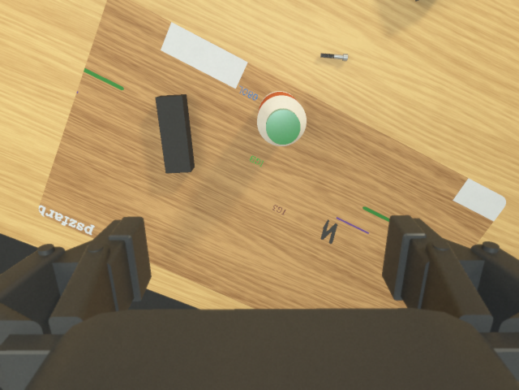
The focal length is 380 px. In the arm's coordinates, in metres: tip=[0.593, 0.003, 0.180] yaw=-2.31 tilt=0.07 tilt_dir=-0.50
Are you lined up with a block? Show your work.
Block: at (175, 133)
Going straight down, the gripper lands at: (266, 138)
Error right in the picture: about -0.101 m
Error up in the picture: about -0.006 m
Picture right, in the arm's axes = (cos(yaw), sin(yaw)) = (cos(-2.31), sin(-2.31)) = (-0.674, -0.739)
Picture up, in the arm's axes = (-sin(yaw), cos(yaw)) = (0.739, -0.674)
Move = error right * picture right + error up * picture up = -0.101 * (-0.674, -0.739) + (-0.006) * (0.739, -0.674) = (0.064, 0.079) m
New position = tip + move = (0.593, 0.003) + (0.064, 0.079) = (0.657, 0.082) m
Length of the move = sqrt(0.064^2 + 0.079^2) = 0.102 m
Lined up (within 0.02 m)? 0.102 >= 0.02, so no
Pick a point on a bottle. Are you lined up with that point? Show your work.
Bottle: at (280, 119)
Going straight down, the gripper lands at: (266, 138)
Error right in the picture: about 0.012 m
Error up in the picture: about 0.022 m
Picture right, in the arm's axes = (cos(yaw), sin(yaw)) = (cos(-2.31), sin(-2.31)) = (-0.674, -0.739)
Picture up, in the arm's axes = (-sin(yaw), cos(yaw)) = (0.739, -0.674)
Move = error right * picture right + error up * picture up = 0.012 * (-0.674, -0.739) + 0.022 * (0.739, -0.674) = (0.008, -0.024) m
New position = tip + move = (0.593, 0.003) + (0.008, -0.024) = (0.601, -0.021) m
Length of the move = sqrt(0.008^2 + (-0.024)^2) = 0.025 m
Lined up (within 0.02 m)? 0.025 >= 0.02, so no
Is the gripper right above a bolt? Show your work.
Bolt: at (335, 56)
Going straight down, the gripper lands at: (266, 138)
Error right in the picture: about 0.074 m
Error up in the picture: about 0.074 m
Picture right, in the arm's axes = (cos(yaw), sin(yaw)) = (cos(-2.31), sin(-2.31)) = (-0.674, -0.739)
Picture up, in the arm's axes = (-sin(yaw), cos(yaw)) = (0.739, -0.674)
Move = error right * picture right + error up * picture up = 0.074 * (-0.674, -0.739) + 0.074 * (0.739, -0.674) = (0.005, -0.105) m
New position = tip + move = (0.593, 0.003) + (0.005, -0.105) = (0.598, -0.102) m
Length of the move = sqrt(0.005^2 + (-0.105)^2) = 0.105 m
Lined up (within 0.02 m)? 0.105 >= 0.02, so no
